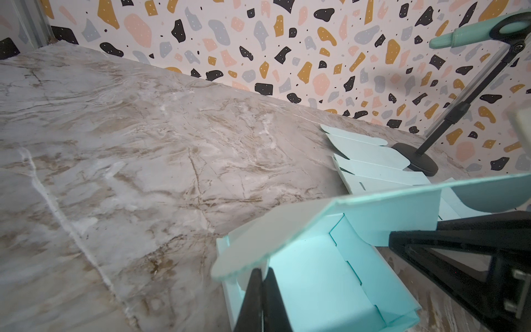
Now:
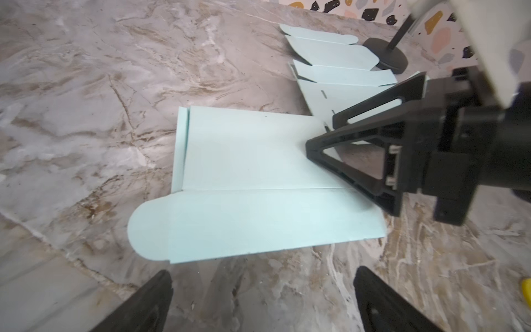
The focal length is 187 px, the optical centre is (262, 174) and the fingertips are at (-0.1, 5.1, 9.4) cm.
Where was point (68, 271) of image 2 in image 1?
[123, 328]
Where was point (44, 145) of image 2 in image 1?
[132, 197]
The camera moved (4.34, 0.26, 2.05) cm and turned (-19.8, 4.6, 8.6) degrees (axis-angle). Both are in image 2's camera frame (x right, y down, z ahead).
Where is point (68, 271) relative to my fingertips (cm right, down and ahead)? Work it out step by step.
In image 1: (123, 328)
Lens distortion: small
Without the rotation = (123, 328) rotated by (19.8, -4.6, -8.6) degrees = (147, 262)
Disparity in x = 147 - 68 = 79 px
Pixels from centre = 147 - 262 = -115 px
Depth = (focal length * move right - pixels from centre * move ahead) / disparity = (187 * 4.34 - (-115) * 2.05) / 79 = (811.58 - (-235.75)) / 79 = 1047.33 / 79 = 13.3 cm
Right of the camera ≈ -13.8 cm
Down from the camera ≈ 6.4 cm
From the fingertips = (right, down, depth) - fingertips = (-13.8, 6.4, 13.3) - (-0.1, 5.1, 9.4) = (-13.7, 1.3, 3.9) cm
Between the fingers? no
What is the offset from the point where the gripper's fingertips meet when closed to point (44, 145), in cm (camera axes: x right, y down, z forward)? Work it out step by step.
In image 1: (132, 197)
Lens distortion: small
Without the rotation = (132, 197) rotated by (19.8, -4.6, -8.6) degrees = (109, 153)
Disparity in x = 109 - 44 = 65 px
Pixels from centre = 109 - 262 = -153 px
Depth = (focal length * move right - pixels from centre * move ahead) / disparity = (187 * 4.34 - (-153) * 2.05) / 65 = (811.58 - (-313.65)) / 65 = 1125.23 / 65 = 17.3 cm
Right of the camera = (x - centre x) * depth / focal length = (44 - 262) * 17.3 / 187 = -20.2 cm
Down from the camera = (y - centre y) * depth / focal length = (145 - 174) * 17.3 / 187 = -2.7 cm
From the fingertips = (right, down, depth) - fingertips = (-20.2, -2.7, 17.3) - (-0.1, 5.1, 9.4) = (-20.1, -7.8, 7.9) cm
Between the fingers? no
